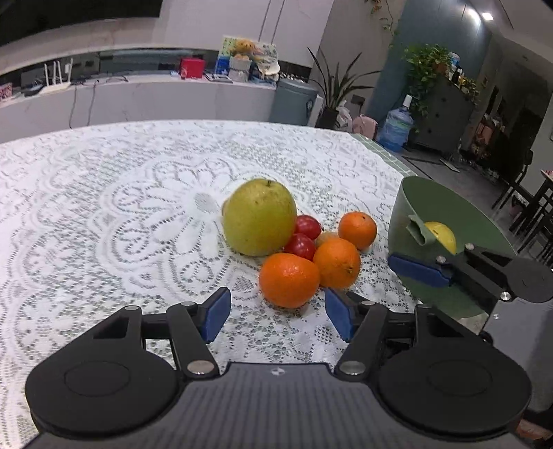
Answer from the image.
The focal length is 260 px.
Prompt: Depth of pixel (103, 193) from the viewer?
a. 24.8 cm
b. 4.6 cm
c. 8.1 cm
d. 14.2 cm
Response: a

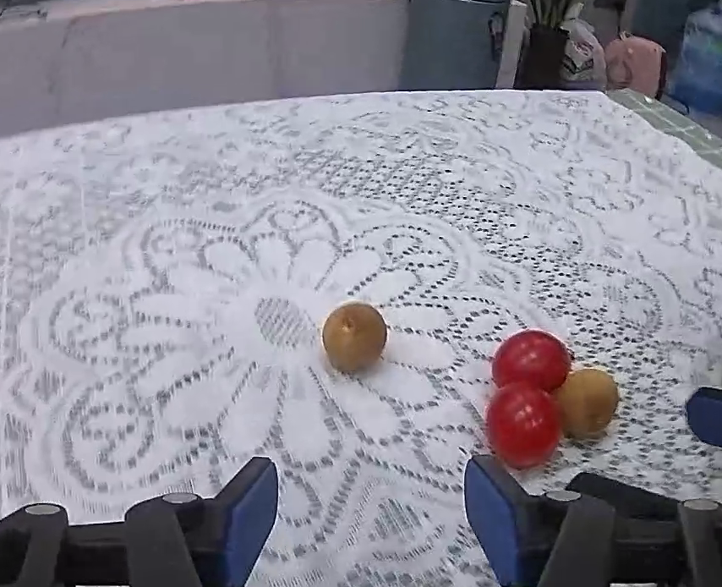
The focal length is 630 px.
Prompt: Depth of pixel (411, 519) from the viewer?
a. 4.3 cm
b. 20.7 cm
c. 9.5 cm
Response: b

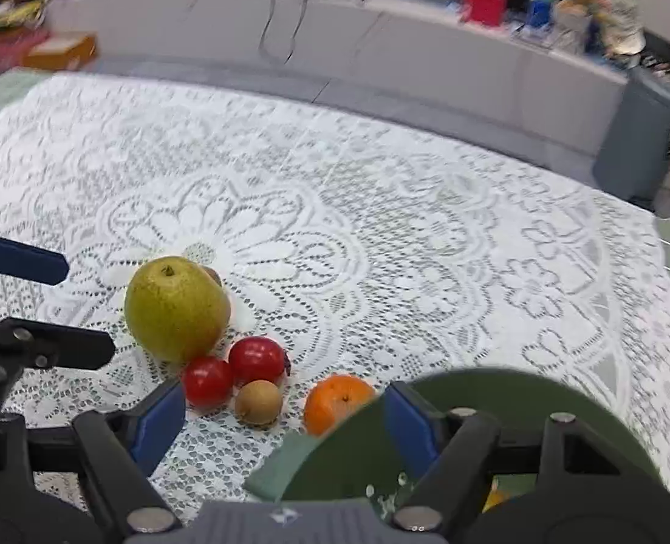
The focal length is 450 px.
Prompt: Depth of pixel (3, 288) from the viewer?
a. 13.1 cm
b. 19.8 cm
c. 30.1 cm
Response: c

